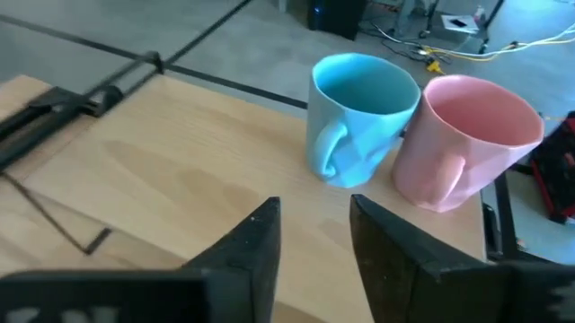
How long is the blue mug at (364,91) in actual size? (in centimeters) Answer: 12.2 cm.
What's the grasp width for the blue mug at (364,91)? (in centimeters) Answer: Maybe 7.8 cm.
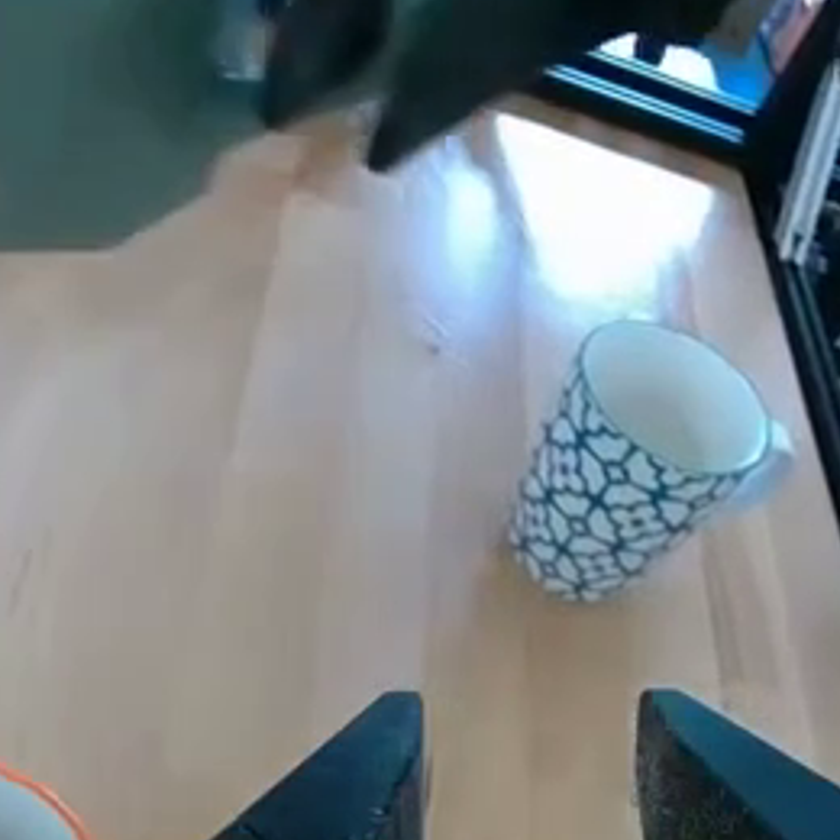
What's the grasp width for the grey-patterned mug? (in centimeters) Answer: Maybe 11.6 cm.
